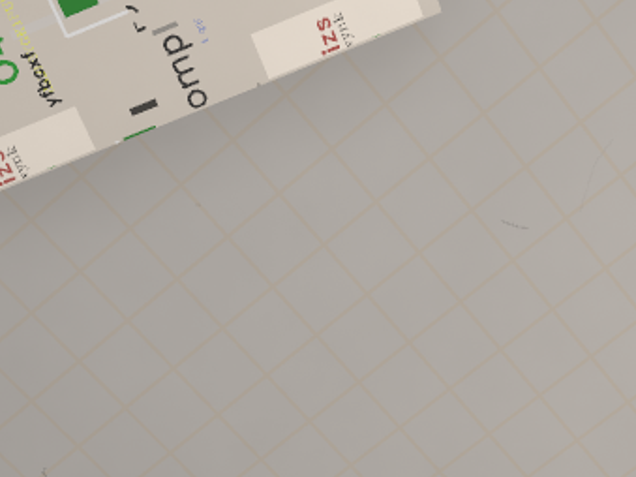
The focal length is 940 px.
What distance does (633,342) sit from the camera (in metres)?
0.402

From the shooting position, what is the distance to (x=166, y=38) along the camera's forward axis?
34.6 cm

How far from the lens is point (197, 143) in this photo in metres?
0.387

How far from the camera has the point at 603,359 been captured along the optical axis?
0.404 metres

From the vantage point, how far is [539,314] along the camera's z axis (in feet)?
1.312

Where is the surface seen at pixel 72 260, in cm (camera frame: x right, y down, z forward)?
(-10.2, 0.9, 39.9)

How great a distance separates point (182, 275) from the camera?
15.74 inches

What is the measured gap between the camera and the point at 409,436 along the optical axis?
41.4 centimetres

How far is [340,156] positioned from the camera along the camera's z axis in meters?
0.387

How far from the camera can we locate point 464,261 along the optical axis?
0.395m
